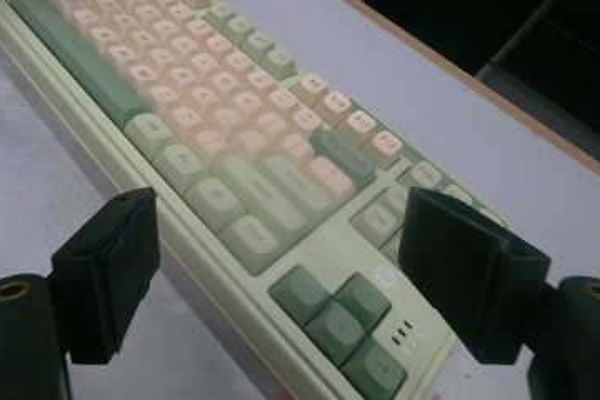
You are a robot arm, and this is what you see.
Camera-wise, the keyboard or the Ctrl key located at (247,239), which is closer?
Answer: The Ctrl key is nearer.
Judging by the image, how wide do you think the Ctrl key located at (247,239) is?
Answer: Close to 2.2 cm.
